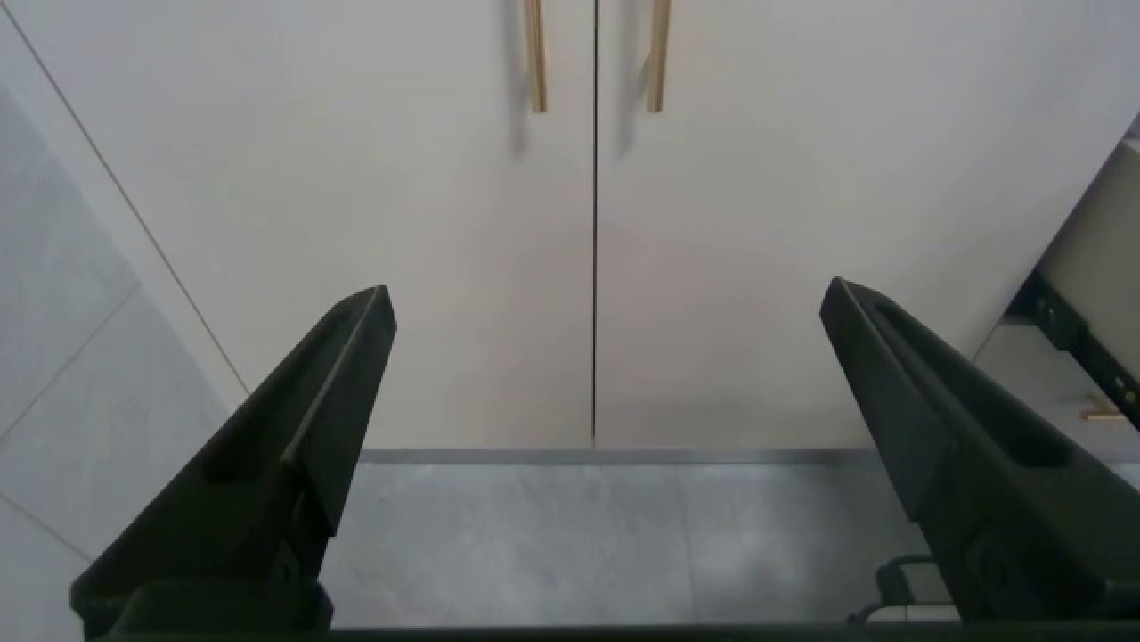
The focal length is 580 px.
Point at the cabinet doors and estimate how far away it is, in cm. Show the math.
Position in the image: (749, 250)
Edges: (599, 224), (1060, 224)
Size in the image = 1060 - 599 = 461 px
True size: about 36.3 cm
Distance = focal length * true size / size in the image = 580 * 36.3 / 461 = 45.7 cm
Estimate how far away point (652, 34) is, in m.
0.332
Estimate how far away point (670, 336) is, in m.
0.536
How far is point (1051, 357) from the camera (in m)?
0.564
